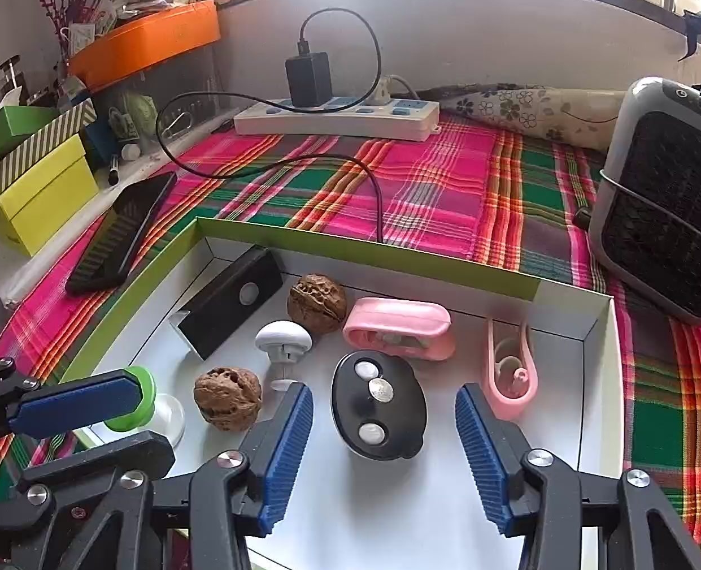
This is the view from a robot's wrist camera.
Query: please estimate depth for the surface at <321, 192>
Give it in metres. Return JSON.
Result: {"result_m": 0.274}
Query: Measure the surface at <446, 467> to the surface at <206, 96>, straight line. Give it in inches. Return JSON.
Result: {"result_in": 24.1}
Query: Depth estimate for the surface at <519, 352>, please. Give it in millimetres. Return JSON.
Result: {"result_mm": 137}
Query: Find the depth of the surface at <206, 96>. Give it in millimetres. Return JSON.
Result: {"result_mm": 493}
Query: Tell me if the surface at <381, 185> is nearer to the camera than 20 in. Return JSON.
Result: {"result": true}
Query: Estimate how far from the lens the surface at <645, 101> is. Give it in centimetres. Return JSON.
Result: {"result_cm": 11.1}
